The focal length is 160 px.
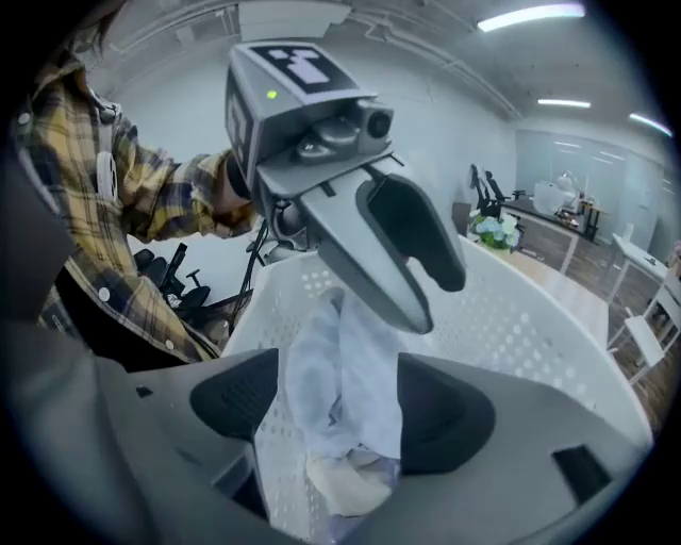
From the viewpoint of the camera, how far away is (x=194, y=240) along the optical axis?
4.581ft

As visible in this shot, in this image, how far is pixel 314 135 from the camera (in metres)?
0.08

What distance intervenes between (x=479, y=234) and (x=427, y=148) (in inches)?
94.63

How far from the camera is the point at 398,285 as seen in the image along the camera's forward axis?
91mm

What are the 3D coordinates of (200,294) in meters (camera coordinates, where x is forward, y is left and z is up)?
(1.388, 1.479, -0.241)

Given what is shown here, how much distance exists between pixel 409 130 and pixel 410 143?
184 millimetres

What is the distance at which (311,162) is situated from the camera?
0.09 meters

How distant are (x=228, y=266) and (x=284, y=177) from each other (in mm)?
2031

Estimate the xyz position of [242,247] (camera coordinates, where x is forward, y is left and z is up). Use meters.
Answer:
(1.634, 1.093, 0.273)

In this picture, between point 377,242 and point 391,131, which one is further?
point 391,131

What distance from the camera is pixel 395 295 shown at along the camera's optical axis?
91mm

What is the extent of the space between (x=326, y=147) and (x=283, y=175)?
32 mm

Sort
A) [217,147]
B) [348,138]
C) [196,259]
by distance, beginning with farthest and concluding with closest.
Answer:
1. [196,259]
2. [217,147]
3. [348,138]

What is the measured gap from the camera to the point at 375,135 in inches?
3.66

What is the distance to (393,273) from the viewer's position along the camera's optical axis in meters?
0.09

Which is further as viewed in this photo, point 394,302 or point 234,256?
point 234,256

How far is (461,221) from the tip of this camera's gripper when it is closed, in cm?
71.4

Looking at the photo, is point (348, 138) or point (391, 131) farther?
point (391, 131)

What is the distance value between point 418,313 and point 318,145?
0.12 meters

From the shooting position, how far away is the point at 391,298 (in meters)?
0.09

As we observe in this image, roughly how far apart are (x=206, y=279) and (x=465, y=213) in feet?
7.89

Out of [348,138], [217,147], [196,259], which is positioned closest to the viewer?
[348,138]

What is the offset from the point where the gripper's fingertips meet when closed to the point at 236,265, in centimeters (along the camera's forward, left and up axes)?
(159.0, 119.7, 12.5)

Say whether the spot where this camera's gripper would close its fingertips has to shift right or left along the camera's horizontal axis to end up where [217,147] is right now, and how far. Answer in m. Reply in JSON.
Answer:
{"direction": "left", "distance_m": 1.186}

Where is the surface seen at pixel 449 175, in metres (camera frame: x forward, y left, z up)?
(2.178, -1.881, 1.652)

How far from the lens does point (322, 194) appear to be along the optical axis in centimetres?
8.9

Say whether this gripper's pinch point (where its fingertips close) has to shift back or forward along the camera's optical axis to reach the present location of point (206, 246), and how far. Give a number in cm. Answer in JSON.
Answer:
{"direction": "forward", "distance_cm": 137.5}
